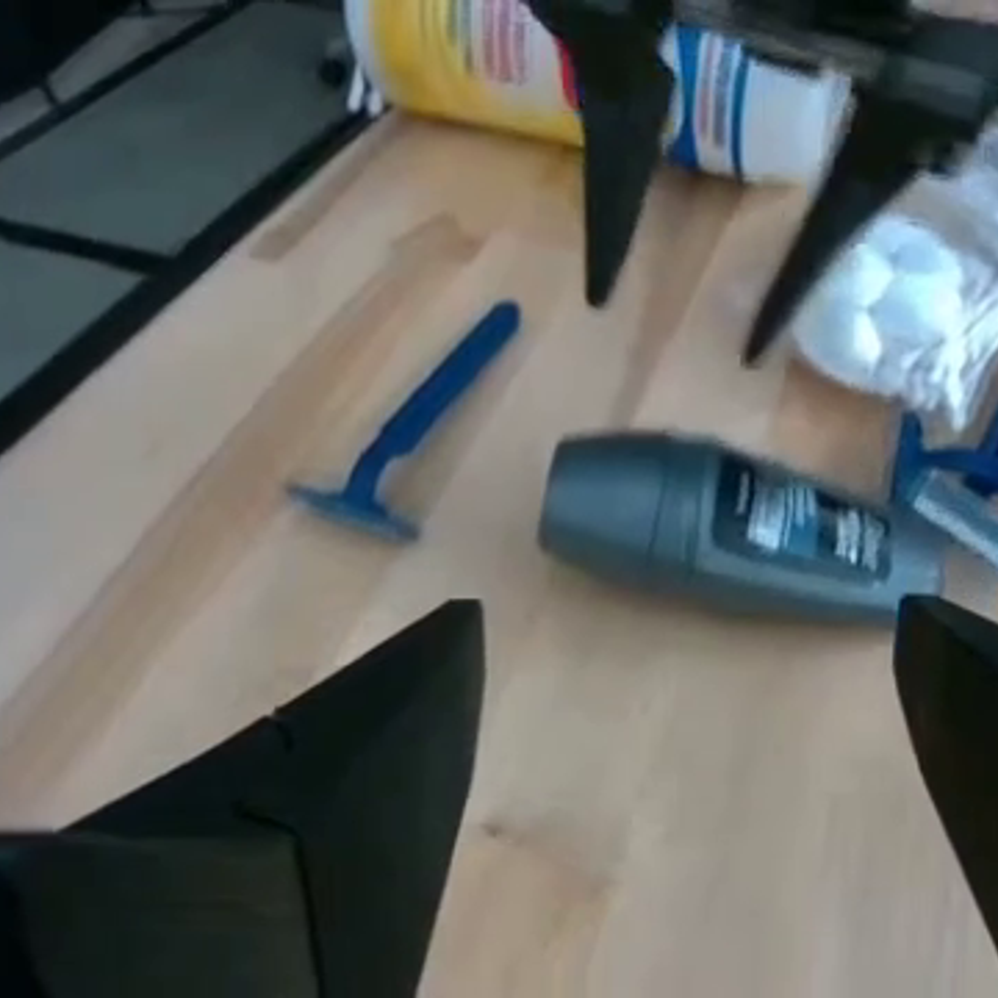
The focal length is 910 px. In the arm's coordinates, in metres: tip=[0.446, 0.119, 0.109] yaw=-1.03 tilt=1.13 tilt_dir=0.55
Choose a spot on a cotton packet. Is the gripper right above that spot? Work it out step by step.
Cotton packet: at (946, 264)
Spot straight below the gripper: (684, 961)
Offset right in the image ≈ 0.104 m
Offset up in the image ≈ 0.222 m
Image right, in the arm's axes = (cos(yaw), sin(yaw)) = (cos(-1.03), sin(-1.03)) = (0.515, -0.857)
Image up, in the arm's axes = (-sin(yaw), cos(yaw)) = (0.857, 0.515)
Move = offset right × image right + offset up × image up = 0.104 × (0.515, -0.857) + 0.222 × (0.857, 0.515) = (0.244, 0.025) m
Goal = tip + move = (0.446, 0.119) + (0.244, 0.025) = (0.690, 0.144) m
Length of the move = √(0.244² + 0.025²) = 0.245 m
Lined up (within 0.02 m)? 0.245 ≥ 0.02, so no
